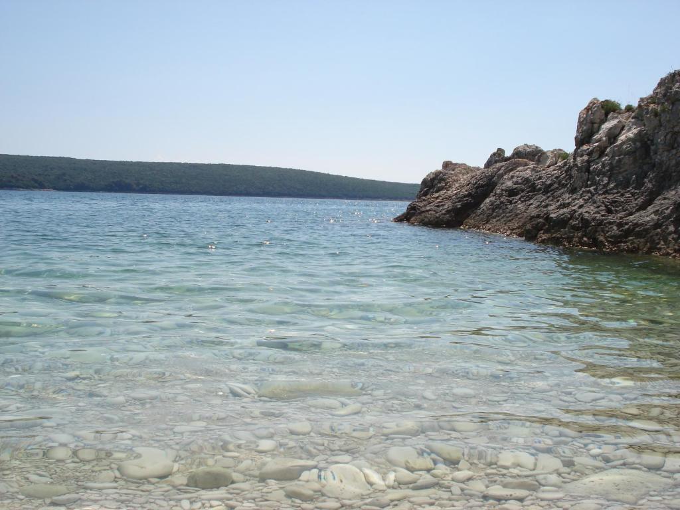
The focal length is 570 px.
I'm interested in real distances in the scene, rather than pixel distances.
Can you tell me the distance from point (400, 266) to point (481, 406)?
8.88m

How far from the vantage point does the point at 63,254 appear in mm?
13242

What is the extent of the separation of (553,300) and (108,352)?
21.1 feet

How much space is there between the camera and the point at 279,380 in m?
4.64

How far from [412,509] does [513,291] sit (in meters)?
7.35

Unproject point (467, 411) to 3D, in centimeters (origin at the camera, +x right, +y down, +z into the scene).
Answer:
(90, 110, 402)

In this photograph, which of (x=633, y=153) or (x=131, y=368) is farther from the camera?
(x=633, y=153)

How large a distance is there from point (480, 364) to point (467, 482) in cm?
224

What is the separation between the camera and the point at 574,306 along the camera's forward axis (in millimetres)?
8250

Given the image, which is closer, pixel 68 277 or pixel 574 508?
pixel 574 508

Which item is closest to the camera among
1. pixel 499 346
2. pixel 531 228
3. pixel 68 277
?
pixel 499 346

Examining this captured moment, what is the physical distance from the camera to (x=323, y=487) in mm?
2965

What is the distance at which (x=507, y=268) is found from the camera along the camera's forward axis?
13.0 m

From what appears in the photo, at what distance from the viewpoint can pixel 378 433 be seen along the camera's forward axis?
361cm

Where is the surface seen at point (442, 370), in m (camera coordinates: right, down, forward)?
(0.89, 1.00, 4.99)

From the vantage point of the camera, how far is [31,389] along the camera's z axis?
4.31 m

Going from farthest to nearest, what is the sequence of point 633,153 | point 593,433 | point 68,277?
point 633,153, point 68,277, point 593,433

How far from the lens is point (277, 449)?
3365 mm

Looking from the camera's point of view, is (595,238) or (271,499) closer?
(271,499)

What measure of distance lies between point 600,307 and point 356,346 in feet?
14.2

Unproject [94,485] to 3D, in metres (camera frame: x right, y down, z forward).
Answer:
(-1.26, 1.18, 2.94)

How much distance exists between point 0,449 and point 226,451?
1275mm

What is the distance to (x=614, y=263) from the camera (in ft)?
46.5
